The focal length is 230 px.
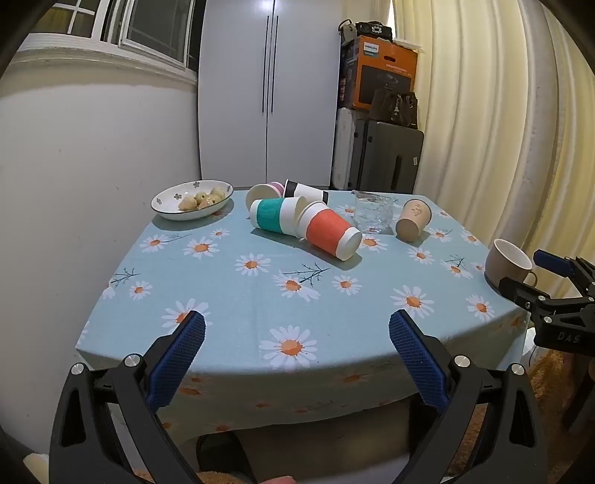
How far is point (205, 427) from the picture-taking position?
28.7 centimetres

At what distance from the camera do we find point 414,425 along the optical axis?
42.5 cm

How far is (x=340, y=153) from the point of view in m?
1.57

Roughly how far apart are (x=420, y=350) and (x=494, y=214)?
1.07 metres

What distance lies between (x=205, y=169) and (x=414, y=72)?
1.65 metres

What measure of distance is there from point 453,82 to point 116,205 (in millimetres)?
1642

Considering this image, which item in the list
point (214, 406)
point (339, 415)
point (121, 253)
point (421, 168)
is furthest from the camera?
point (421, 168)

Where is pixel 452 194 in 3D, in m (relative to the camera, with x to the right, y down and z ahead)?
(0.828, -0.299, 1.016)

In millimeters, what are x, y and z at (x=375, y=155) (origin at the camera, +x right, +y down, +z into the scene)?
(434, -538, 1183)

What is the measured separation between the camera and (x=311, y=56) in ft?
3.87

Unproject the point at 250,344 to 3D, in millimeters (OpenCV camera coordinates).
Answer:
(-53, 103, 231)

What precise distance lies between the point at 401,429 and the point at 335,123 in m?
1.77

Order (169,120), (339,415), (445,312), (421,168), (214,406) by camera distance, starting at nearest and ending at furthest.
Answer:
1. (214,406)
2. (445,312)
3. (339,415)
4. (169,120)
5. (421,168)

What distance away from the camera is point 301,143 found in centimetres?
155.7

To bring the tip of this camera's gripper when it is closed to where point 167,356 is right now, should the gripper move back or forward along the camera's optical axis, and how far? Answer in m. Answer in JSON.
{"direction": "back", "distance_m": 0.063}

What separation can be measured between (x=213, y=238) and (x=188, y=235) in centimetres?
5.8

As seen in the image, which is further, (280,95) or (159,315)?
(280,95)

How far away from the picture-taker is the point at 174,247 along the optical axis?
0.37 meters

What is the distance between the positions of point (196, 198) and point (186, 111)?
1.14m

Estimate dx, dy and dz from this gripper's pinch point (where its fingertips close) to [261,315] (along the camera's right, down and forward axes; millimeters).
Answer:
(-45, 44, 136)

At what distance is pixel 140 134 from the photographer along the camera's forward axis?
0.69 meters

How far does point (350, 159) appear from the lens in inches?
56.89

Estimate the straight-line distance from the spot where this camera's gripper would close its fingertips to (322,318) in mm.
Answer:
149

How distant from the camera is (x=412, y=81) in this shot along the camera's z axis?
1.08 meters

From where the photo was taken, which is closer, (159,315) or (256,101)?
(159,315)

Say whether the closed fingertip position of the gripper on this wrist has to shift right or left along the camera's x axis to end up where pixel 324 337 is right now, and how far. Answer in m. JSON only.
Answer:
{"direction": "right", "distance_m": 0.028}

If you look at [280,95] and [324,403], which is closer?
[324,403]
